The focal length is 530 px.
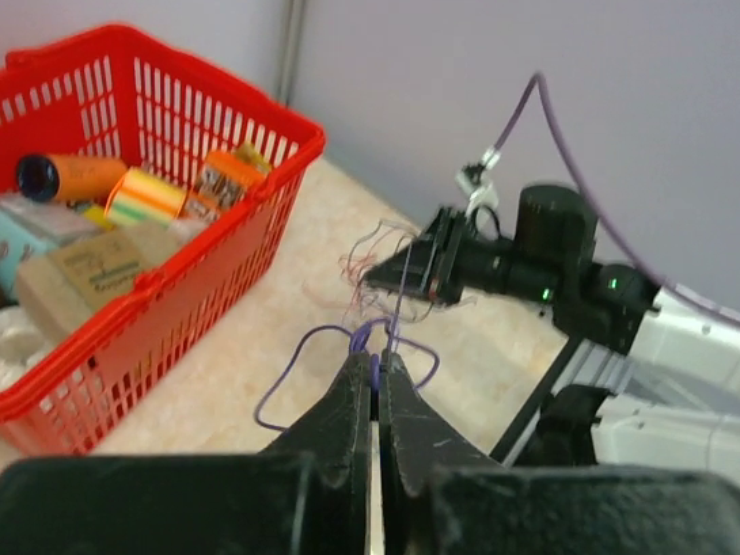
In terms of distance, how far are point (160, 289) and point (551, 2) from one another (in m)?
0.602

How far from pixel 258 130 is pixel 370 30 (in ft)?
1.105

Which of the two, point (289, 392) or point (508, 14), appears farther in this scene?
point (508, 14)

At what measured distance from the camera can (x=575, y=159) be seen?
0.771 metres

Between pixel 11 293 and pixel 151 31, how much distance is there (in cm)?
43.1

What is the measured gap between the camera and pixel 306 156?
0.590m

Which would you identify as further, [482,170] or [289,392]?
[289,392]

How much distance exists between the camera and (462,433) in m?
0.688

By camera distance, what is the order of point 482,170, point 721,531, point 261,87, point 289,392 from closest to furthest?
1. point 721,531
2. point 482,170
3. point 289,392
4. point 261,87

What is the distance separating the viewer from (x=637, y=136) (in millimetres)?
703

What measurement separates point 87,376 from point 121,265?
0.138m

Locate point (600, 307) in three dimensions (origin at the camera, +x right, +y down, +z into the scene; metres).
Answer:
(0.205, 0.027, 0.468)

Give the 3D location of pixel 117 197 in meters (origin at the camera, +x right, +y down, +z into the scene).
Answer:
(-0.299, -0.094, 0.629)

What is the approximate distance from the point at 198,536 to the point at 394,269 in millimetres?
545

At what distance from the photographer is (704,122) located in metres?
0.647

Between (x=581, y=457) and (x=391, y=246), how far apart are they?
45.0 centimetres

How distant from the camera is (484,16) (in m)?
0.753

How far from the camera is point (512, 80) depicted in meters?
0.772

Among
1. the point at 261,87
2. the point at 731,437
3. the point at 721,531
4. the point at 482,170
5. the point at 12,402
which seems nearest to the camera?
the point at 721,531

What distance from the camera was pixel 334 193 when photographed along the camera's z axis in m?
0.936

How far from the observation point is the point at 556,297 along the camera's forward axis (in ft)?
1.613

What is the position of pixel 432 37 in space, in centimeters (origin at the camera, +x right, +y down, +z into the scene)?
(9.5, -36.5, 81.6)

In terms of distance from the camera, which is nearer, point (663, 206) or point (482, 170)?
point (482, 170)
